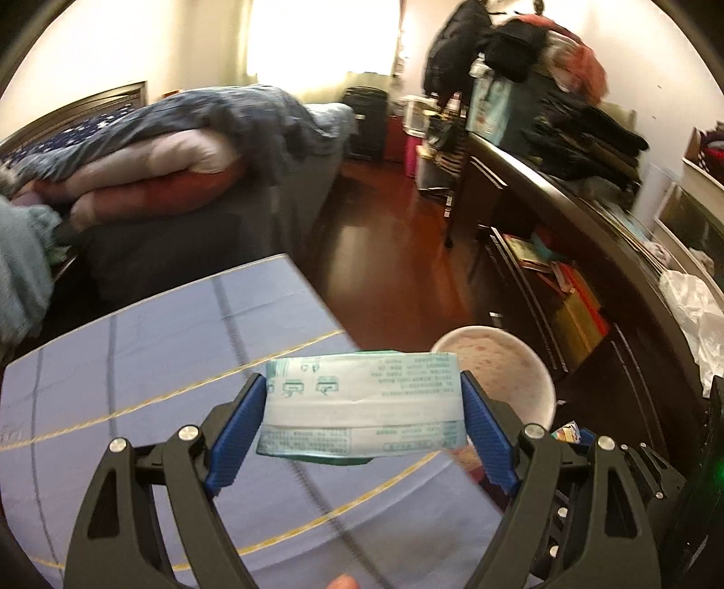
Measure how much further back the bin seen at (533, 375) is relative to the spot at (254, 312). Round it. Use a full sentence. With the spot at (254, 312) set to zero depth, the bin seen at (533, 375) sits at 0.09 meters.
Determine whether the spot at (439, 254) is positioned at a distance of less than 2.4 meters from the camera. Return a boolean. true
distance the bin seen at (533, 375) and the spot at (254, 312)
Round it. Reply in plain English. Straight-line distance, the bin seen at (533, 375) to the spot at (254, 312): 0.44 meters.
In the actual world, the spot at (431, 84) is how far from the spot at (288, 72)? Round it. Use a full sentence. From the spot at (431, 84) to the spot at (288, 72) it is 1.82 meters.
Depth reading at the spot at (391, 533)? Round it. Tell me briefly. The spot at (391, 533) is at a depth of 0.15 meters.
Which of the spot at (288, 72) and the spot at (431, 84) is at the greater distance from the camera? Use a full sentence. Of the spot at (288, 72) and the spot at (431, 84), the camera is farther from the spot at (288, 72).
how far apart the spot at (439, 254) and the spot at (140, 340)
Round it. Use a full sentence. Between the spot at (439, 254) and the spot at (140, 340), the distance is 1.36 meters.
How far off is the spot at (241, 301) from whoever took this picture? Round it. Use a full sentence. From the viewpoint of this photo, the spot at (241, 301) is 0.31 meters away.
